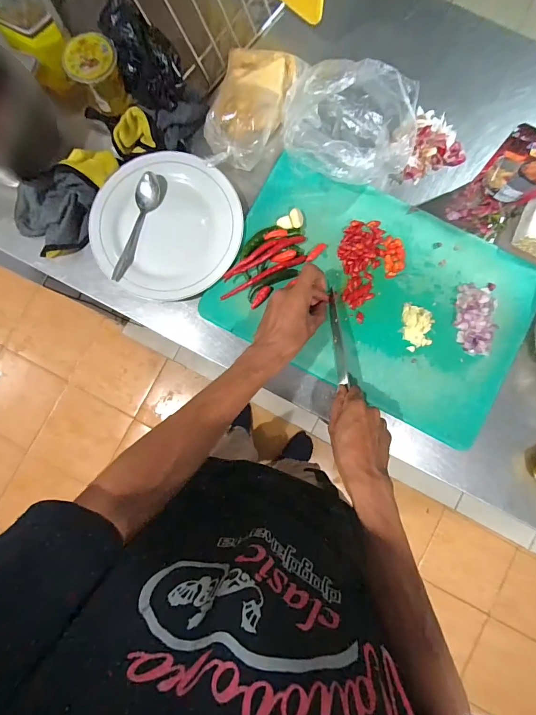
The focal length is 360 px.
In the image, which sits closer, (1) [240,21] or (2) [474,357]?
(2) [474,357]

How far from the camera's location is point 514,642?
127.3 cm

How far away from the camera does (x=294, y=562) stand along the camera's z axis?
0.349 m

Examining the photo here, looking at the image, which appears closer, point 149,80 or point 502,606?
point 149,80

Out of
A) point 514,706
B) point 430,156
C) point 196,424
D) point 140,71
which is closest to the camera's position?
point 196,424

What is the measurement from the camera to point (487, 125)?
0.559m

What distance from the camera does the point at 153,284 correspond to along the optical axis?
546 mm

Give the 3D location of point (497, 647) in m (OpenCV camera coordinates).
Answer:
(0.811, 1.022, 1.261)

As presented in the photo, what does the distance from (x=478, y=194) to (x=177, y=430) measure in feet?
1.831

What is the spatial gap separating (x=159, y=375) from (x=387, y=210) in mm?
1075

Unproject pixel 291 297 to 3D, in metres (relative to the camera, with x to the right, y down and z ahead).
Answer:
(0.030, -0.076, 0.457)

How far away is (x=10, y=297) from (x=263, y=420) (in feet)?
3.492

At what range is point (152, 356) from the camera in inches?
54.49

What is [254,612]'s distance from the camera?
0.261m

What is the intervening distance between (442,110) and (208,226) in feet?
1.376

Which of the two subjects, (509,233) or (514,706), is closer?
(509,233)

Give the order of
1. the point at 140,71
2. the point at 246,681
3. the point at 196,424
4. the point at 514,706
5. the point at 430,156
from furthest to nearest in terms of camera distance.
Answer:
the point at 514,706
the point at 430,156
the point at 140,71
the point at 196,424
the point at 246,681

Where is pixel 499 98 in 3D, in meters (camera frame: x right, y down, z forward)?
(0.355, -0.396, 0.555)

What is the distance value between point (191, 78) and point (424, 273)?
1.485 ft

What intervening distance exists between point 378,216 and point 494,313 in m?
0.221

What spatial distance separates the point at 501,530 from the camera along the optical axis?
52.21 inches

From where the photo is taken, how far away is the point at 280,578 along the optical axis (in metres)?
0.318

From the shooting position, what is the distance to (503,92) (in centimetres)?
55.7
